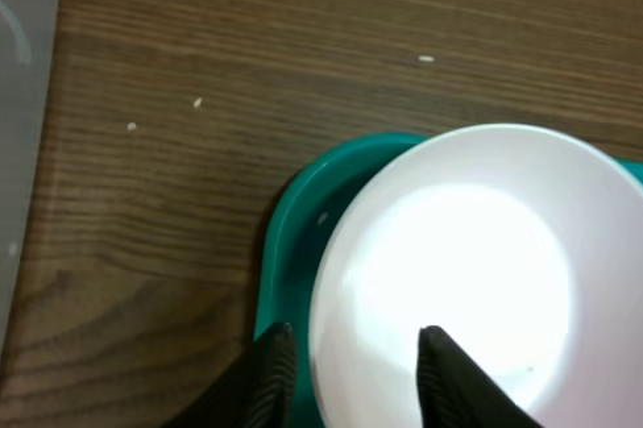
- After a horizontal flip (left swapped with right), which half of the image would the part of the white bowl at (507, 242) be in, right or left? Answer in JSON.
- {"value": "left"}
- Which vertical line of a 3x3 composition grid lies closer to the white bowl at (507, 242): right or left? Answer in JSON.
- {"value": "right"}
